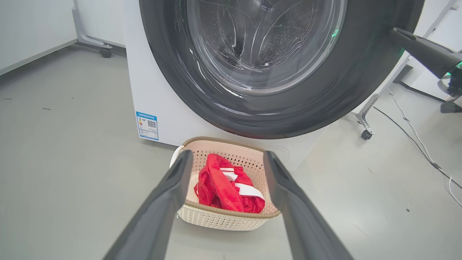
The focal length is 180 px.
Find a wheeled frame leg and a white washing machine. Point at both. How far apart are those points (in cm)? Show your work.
Wheeled frame leg: at (368, 133), depth ≈ 106.8 cm
White washing machine: at (252, 69), depth ≈ 46.0 cm
Offset in the image plane ≈ 79.8 cm
Depth offset = 106.8 − 46.0 = 60.8 cm
Total distance = √(offset in the image plane² + depth offset²) = √(79.8² + 60.8²) = 100.3 cm
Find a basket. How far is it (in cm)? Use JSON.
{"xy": [201, 215], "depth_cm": 38.3}
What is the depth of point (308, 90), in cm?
41.5
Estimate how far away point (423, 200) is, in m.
0.795
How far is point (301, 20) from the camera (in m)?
0.375
